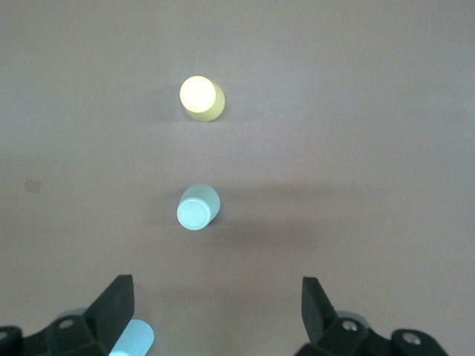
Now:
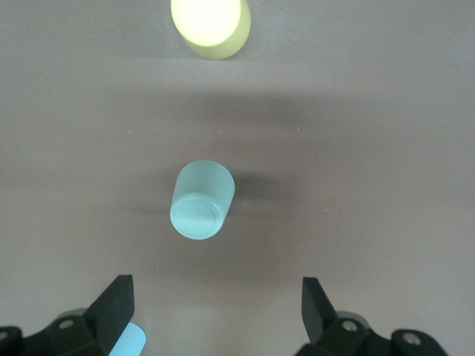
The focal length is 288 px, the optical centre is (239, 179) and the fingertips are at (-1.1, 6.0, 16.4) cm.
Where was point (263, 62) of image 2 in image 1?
[234, 122]
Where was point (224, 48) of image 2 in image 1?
[209, 114]
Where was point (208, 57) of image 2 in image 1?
[200, 120]
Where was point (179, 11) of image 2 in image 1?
[182, 94]
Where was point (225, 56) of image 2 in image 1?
[210, 119]
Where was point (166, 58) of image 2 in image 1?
[175, 122]
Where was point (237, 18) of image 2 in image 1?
[214, 96]
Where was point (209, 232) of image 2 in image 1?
[202, 224]
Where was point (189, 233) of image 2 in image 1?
[189, 225]
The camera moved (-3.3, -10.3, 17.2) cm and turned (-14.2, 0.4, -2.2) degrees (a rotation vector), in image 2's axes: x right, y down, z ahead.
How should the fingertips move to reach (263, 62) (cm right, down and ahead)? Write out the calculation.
Same point in image 1: (234, 122)
Lens distortion: small
Corrected for the turn = (234, 122) rotated by (14.2, -0.4, 2.2) degrees = (235, 42)
Disparity in x = 235 - 263 = -28 px
Pixels from centre = 235 - 239 = -4 px
Depth = (focal length * move right - pixels from centre * move ahead) / disparity = (288 * (-3.3) - (-4) * 17.2) / (-28) = (-950.4 - (-68.8)) / (-28) = -881.6 / (-28) = 31.5 cm
Right of the camera = (x - centre x) * depth / focal length = (263 - 239) * 31.5 / 288 = 2.6 cm
Down from the camera = (y - centre y) * depth / focal length = (62 - 179) * 31.5 / 288 = -12.8 cm
Offset = (right, down, depth) - fingertips = (2.6, -12.8, 31.5) - (-1.1, 6.0, 16.4) = (3.7, -18.8, 15.1) cm
Between the fingers? no
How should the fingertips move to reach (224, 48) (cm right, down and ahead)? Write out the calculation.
Same point in image 1: (209, 114)
Lens distortion: small, but the parallax is too slight for a reliable depth
Depth by eye ≈ 26.3 cm
Right of the camera = (x - centre x) * depth / focal length = (224 - 239) * 26.3 / 288 = -1.4 cm
Down from the camera = (y - centre y) * depth / focal length = (48 - 179) * 26.3 / 288 = -12.0 cm
Offset = (right, down, depth) - fingertips = (-1.4, -12.0, 26.3) - (-1.1, 6.0, 16.4) = (-0.3, -18.0, 9.9) cm
Between the fingers? no
